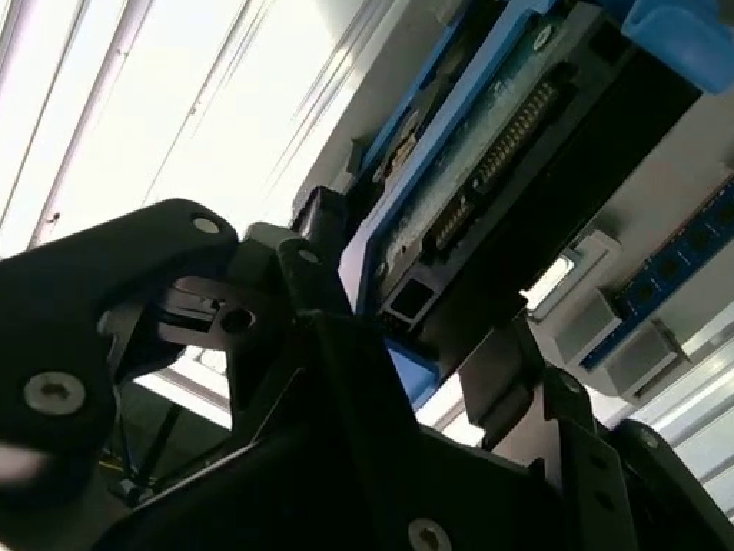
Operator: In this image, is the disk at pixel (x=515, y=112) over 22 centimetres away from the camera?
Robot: No
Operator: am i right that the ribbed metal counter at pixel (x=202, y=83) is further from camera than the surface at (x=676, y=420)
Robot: No
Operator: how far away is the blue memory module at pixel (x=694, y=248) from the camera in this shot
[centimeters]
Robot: 24.6 centimetres
